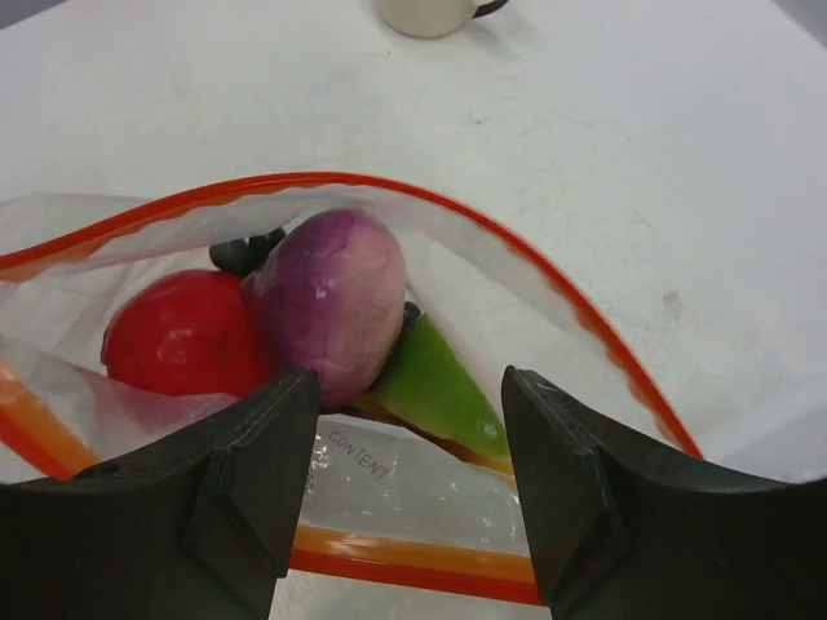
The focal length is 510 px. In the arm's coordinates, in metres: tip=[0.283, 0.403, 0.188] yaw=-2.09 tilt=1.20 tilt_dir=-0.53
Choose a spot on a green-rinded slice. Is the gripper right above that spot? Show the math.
Green-rinded slice: pixel (423, 386)
Spot straight below the gripper: (399, 399)
Gap right in the picture ~ 0.008 m
Gap up in the picture ~ 0.004 m
Picture right, in the arm's axes = (cos(yaw), sin(yaw)) = (cos(-2.09), sin(-2.09)) = (-0.496, -0.868)
Picture up, in the arm's axes = (-sin(yaw), cos(yaw)) = (0.868, -0.496)
Move = gap right * picture right + gap up * picture up = 0.008 * (-0.496, -0.868) + 0.004 * (0.868, -0.496) = (0.000, -0.009) m
New position = tip + move = (0.283, 0.403) + (0.000, -0.009) = (0.283, 0.394) m
Length of the move = sqrt(0.000**2 + (-0.009)**2) = 0.009 m
Lined up (within 0.02 m)? 0.009 < 0.02, so yes
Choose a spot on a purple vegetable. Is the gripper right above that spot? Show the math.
Purple vegetable: pixel (326, 296)
Spot straight below the gripper: (399, 399)
Gap right in the picture ~ -0.026 m
Gap up in the picture ~ 0.030 m
Picture right, in the arm's axes = (cos(yaw), sin(yaw)) = (cos(-2.09), sin(-2.09)) = (-0.496, -0.868)
Picture up, in the arm's axes = (-sin(yaw), cos(yaw)) = (0.868, -0.496)
Move = gap right * picture right + gap up * picture up = -0.026 * (-0.496, -0.868) + 0.030 * (0.868, -0.496) = (0.039, 0.008) m
New position = tip + move = (0.283, 0.403) + (0.039, 0.008) = (0.322, 0.411) m
Length of the move = sqrt(0.039**2 + 0.008**2) = 0.040 m
Lined up (within 0.02 m)? 0.040 >= 0.02, so no
